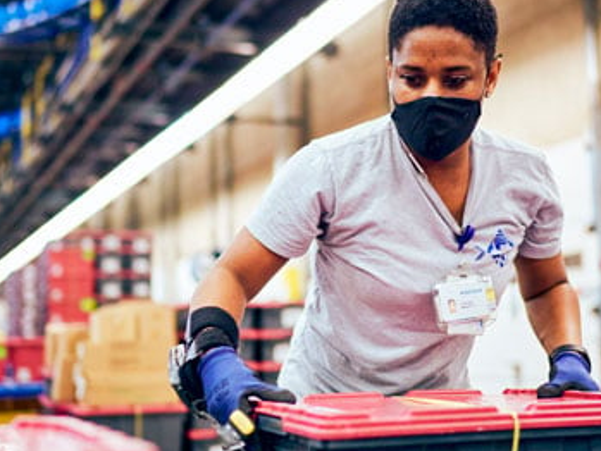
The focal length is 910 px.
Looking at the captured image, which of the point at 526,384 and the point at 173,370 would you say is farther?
the point at 526,384

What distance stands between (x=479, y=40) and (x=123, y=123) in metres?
7.93

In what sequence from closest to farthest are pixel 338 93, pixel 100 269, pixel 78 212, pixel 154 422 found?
pixel 154 422 < pixel 338 93 < pixel 100 269 < pixel 78 212

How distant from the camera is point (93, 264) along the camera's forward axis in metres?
10.0

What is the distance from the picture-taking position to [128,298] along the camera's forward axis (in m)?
10.2

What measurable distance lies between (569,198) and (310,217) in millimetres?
3753

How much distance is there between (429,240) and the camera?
193 centimetres

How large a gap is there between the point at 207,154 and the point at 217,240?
4.14ft

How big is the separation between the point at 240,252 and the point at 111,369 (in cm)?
439

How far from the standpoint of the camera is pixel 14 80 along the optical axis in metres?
11.8

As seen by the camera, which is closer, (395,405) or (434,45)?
(395,405)

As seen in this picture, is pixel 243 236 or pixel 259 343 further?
pixel 259 343

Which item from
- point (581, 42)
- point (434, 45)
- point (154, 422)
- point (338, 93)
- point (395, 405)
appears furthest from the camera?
point (338, 93)

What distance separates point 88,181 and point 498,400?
12.2 metres

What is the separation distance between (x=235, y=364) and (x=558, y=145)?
4.09m

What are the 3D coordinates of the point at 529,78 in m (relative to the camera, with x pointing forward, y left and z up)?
(5.61, -1.39, 0.89)

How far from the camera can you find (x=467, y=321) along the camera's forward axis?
188 cm

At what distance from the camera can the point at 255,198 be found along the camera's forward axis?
9933 mm

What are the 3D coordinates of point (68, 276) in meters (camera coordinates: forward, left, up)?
(9.83, 2.52, -0.55)

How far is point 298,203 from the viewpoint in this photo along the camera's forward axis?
1858mm

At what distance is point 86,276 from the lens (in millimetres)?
9905

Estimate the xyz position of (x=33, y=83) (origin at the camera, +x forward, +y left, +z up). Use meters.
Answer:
(11.27, 3.32, 1.77)

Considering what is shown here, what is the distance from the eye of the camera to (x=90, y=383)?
5.95 m
